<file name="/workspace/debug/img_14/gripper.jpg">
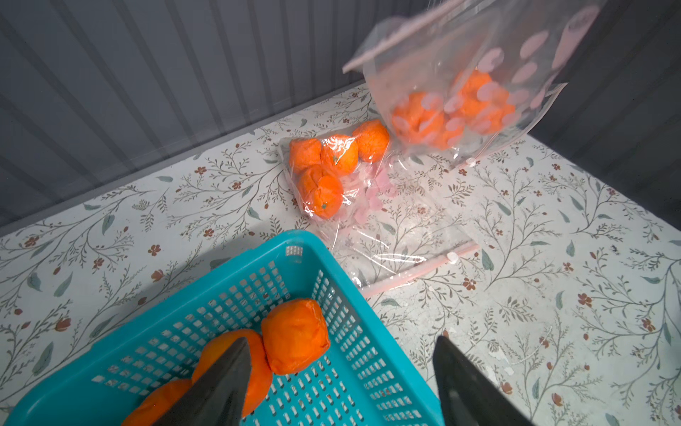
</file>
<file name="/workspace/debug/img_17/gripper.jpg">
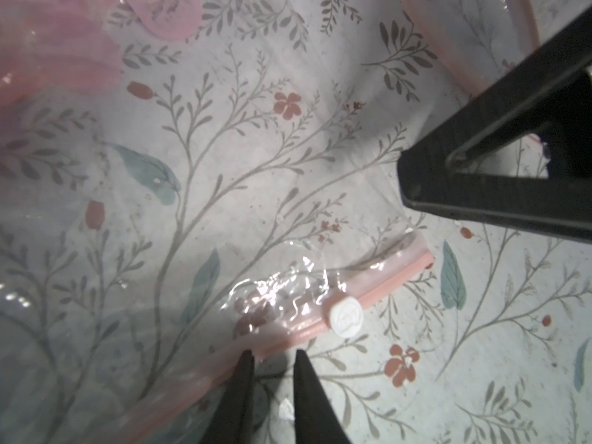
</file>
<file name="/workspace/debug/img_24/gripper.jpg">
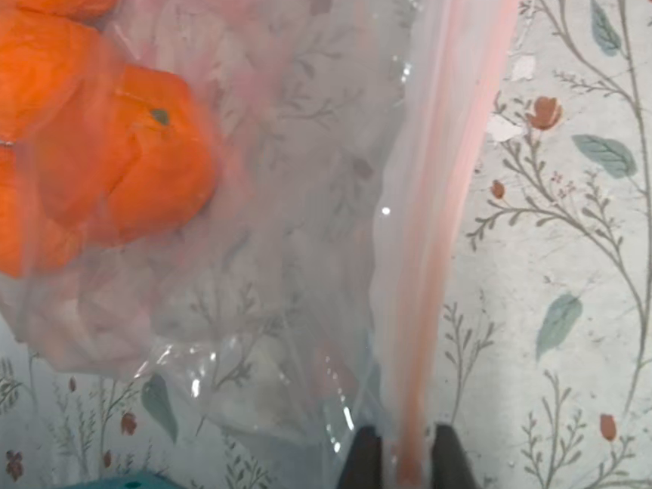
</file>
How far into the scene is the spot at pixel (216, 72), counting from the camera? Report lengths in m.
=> roughly 0.256 metres
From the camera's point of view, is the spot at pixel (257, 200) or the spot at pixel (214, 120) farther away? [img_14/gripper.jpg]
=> the spot at pixel (214, 120)
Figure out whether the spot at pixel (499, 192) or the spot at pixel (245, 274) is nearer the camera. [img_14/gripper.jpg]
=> the spot at pixel (245, 274)
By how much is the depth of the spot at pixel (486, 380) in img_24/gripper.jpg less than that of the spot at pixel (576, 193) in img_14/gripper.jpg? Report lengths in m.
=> 0.242 metres
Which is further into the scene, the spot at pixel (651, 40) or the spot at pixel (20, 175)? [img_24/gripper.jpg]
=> the spot at pixel (20, 175)
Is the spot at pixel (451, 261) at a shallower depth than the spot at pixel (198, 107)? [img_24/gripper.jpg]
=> yep
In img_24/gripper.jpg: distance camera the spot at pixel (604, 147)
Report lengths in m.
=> roughly 0.168 metres
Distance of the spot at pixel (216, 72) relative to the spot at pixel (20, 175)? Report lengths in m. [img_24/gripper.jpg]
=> roughly 0.093 metres
